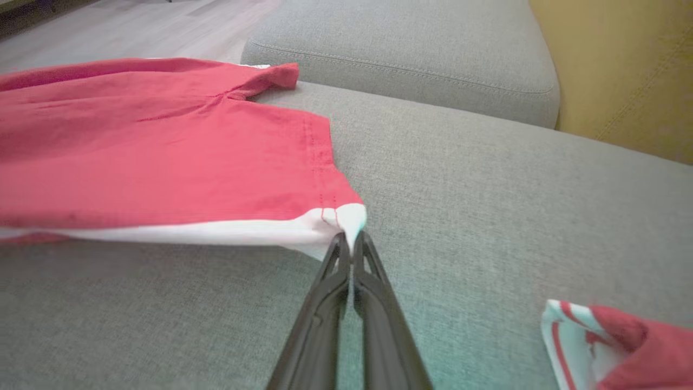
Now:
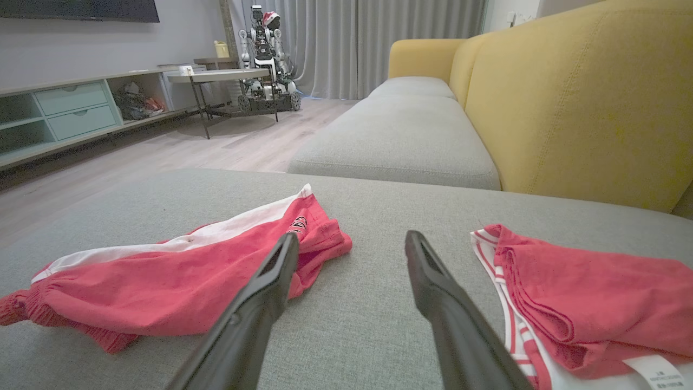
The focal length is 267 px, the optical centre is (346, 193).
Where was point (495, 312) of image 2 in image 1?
out of view
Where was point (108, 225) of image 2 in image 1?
out of view
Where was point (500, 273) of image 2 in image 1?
out of view
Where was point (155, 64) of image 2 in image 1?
out of view
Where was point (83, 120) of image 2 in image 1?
out of view
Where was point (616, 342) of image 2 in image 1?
out of view
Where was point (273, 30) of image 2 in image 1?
out of view
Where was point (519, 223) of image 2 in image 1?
[624, 234]
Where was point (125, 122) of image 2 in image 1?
out of view
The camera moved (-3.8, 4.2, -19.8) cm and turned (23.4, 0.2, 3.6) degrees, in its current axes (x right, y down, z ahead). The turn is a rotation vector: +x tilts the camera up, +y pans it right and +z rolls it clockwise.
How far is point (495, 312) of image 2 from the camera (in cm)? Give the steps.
Same point in image 1: out of view, so can't triangulate
Depth by eye ≈ 22.9 cm
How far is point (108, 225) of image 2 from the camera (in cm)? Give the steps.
Same point in image 1: out of view, so can't triangulate
Depth by eye ≈ 38.5 cm
